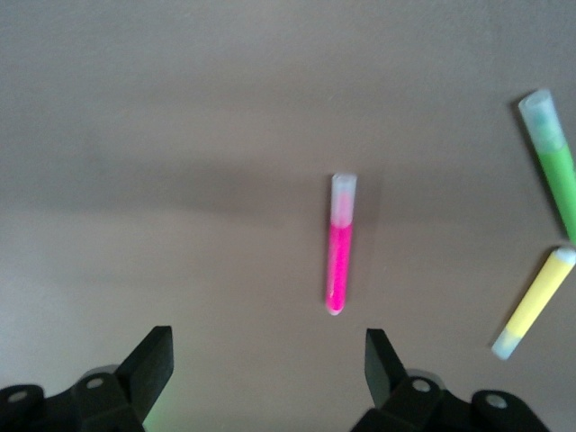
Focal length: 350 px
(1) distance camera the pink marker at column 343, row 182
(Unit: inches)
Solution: Roughly 9.1 inches.
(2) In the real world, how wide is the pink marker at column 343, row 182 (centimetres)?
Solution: 1.7 centimetres, roughly.
